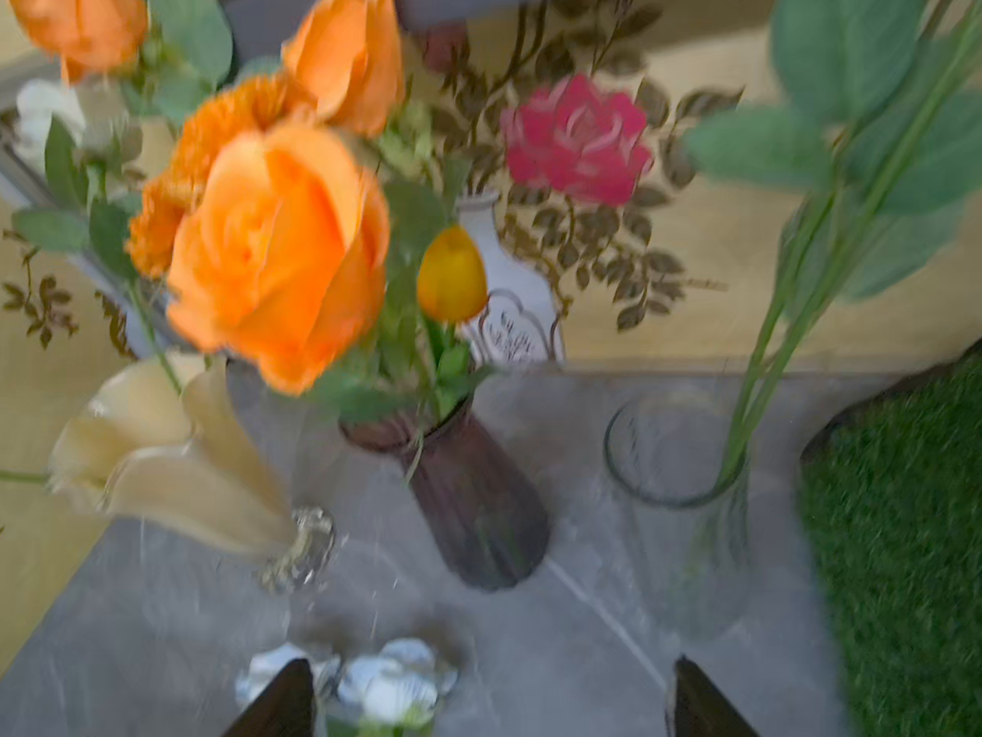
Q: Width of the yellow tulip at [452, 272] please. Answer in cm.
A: 3.2 cm
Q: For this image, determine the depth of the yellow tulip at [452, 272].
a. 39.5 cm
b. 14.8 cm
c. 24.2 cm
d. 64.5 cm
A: c
